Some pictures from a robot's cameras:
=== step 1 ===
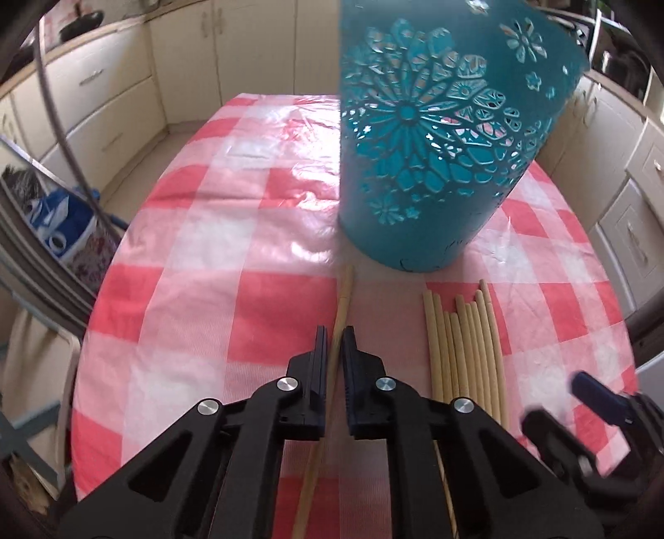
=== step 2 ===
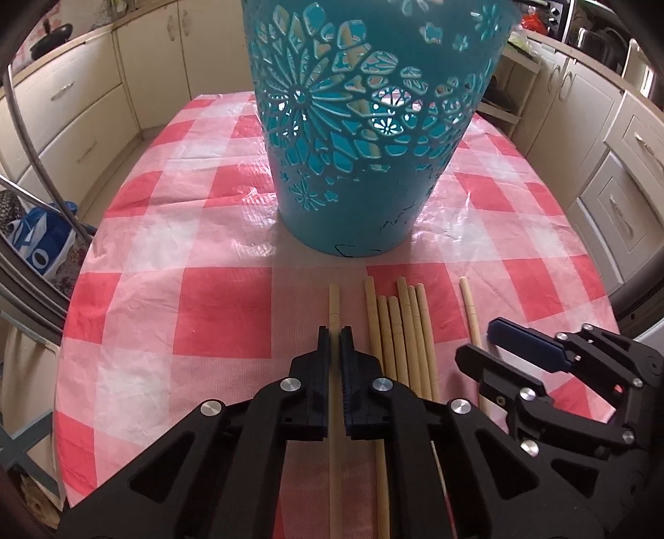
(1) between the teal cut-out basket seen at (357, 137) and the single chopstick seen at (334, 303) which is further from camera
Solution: single chopstick
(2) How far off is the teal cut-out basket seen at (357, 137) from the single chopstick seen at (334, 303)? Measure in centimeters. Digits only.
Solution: 9
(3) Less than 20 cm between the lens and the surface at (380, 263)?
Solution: Yep
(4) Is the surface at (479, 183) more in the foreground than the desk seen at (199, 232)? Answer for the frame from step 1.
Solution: Yep
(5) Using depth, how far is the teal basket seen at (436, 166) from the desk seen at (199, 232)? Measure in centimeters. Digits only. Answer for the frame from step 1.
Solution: 15
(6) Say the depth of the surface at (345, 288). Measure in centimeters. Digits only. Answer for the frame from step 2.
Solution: 15
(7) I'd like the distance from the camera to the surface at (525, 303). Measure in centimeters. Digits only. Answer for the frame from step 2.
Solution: 15
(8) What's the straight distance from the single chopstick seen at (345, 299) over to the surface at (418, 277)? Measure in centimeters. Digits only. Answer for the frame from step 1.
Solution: 5
